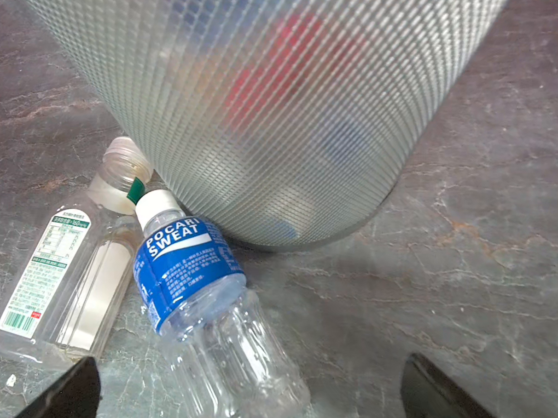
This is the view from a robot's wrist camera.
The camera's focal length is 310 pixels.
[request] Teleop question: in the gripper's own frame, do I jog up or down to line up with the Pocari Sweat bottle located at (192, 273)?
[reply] down
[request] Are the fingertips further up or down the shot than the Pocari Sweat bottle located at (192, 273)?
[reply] down
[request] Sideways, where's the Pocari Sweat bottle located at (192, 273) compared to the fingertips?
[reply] 0.028 m to the left
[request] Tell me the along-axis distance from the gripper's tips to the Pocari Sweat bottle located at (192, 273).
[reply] 0.079 m
